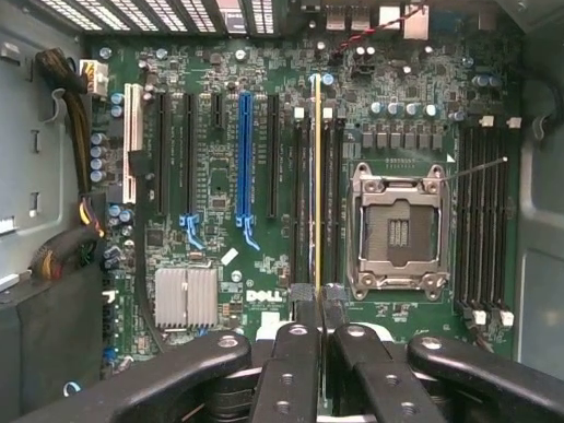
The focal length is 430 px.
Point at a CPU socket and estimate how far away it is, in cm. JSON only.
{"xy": [396, 214], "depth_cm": 32.1}
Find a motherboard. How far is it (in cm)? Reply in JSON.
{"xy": [355, 166], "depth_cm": 32.3}
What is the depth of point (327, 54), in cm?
32.1
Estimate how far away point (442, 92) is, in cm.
32.3
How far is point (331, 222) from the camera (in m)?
0.32
